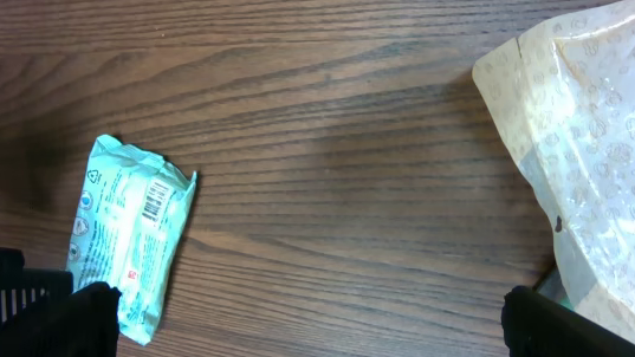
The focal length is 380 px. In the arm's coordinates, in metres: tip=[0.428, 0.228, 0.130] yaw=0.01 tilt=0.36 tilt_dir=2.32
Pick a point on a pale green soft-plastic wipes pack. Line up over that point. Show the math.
Pale green soft-plastic wipes pack: pixel (136, 196)
Going straight down, the gripper lands at: (379, 188)
Offset right in the image ~ -0.158 m
Offset up in the image ~ -0.013 m
Image right, in the arm's axes = (cos(yaw), sin(yaw)) = (cos(0.01), sin(0.01)) = (1.000, 0.010)
Image up, in the arm's axes = (-sin(yaw), cos(yaw)) = (-0.010, 1.000)
Move = offset right * image right + offset up * image up = -0.158 * (1.000, 0.010) + (-0.013) * (-0.010, 1.000) = (-0.158, -0.015) m
Goal = tip + move = (0.428, 0.228) + (-0.158, -0.015) = (0.270, 0.213) m
Distance to move = sqrt((-0.158)**2 + (-0.015)**2) = 0.159 m
Lined up already (within 0.02 m)? 0.159 >= 0.02, so no
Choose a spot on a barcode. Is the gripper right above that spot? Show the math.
Barcode: pixel (160, 190)
Going straight down, the gripper lands at: (379, 188)
Offset right in the image ~ -0.142 m
Offset up in the image ~ -0.010 m
Image right, in the arm's axes = (cos(yaw), sin(yaw)) = (cos(0.01), sin(0.01)) = (1.000, 0.010)
Image up, in the arm's axes = (-sin(yaw), cos(yaw)) = (-0.010, 1.000)
Move = offset right * image right + offset up * image up = -0.142 * (1.000, 0.010) + (-0.010) * (-0.010, 1.000) = (-0.142, -0.011) m
Goal = tip + move = (0.428, 0.228) + (-0.142, -0.011) = (0.286, 0.217) m
Distance to move = sqrt((-0.142)**2 + (-0.011)**2) = 0.142 m
Lined up (within 0.02 m)? 0.142 >= 0.02, so no
